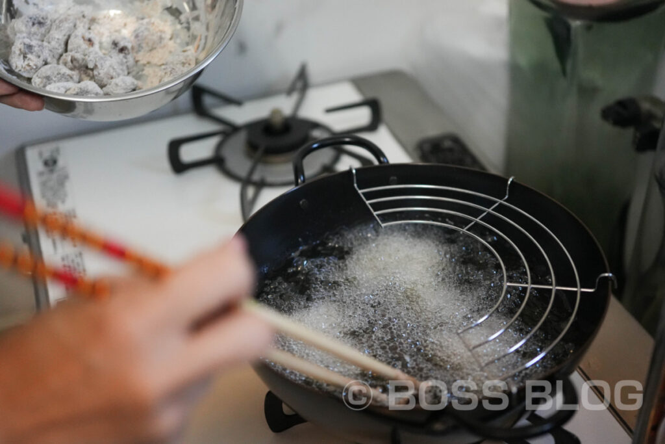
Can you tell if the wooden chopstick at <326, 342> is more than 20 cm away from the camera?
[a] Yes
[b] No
[a] Yes
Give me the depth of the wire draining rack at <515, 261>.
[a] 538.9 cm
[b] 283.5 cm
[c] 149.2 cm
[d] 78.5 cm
[d] 78.5 cm
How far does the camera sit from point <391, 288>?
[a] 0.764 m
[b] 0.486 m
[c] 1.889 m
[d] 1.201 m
[a] 0.764 m
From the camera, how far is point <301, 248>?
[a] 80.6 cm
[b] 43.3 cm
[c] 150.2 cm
[a] 80.6 cm
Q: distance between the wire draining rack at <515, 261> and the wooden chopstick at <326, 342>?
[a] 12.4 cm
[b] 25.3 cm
[b] 25.3 cm
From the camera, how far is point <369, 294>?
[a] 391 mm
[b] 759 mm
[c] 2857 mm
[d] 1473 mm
[b] 759 mm
